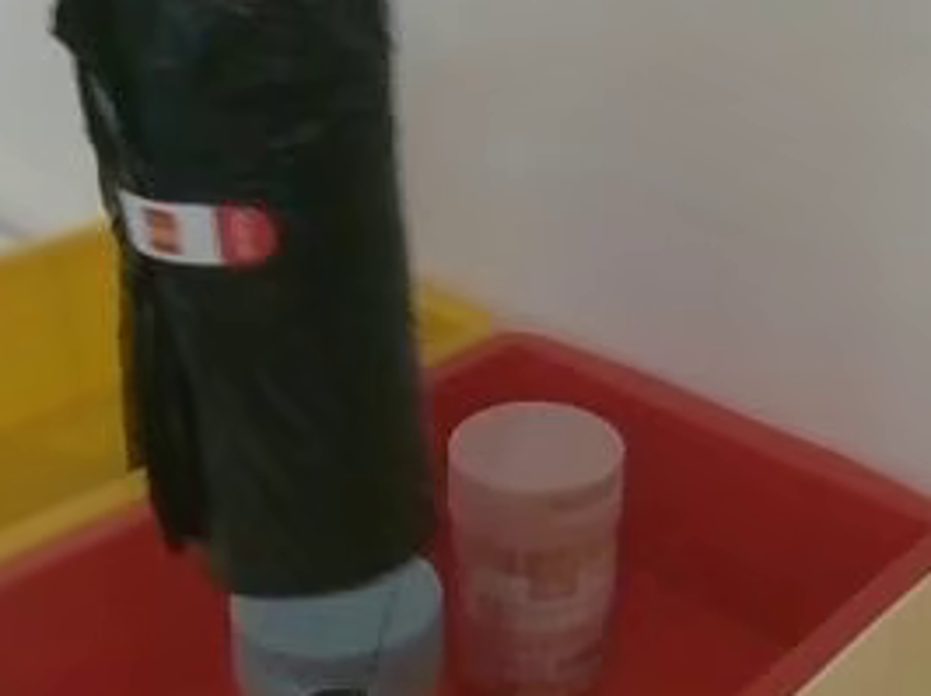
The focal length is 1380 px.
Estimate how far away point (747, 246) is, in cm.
43.1
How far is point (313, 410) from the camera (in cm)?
24.8
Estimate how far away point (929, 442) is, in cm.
41.6
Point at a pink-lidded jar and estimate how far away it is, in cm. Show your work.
Location: (537, 466)
Edge pixels: (456, 554), (617, 554)
Span in the image = 617 - 456 = 161 px
Real span ≈ 4.6 cm
Distance from the camera = focal length * real span / span in the image = 1380 * 4.6 / 161 = 39.4 cm
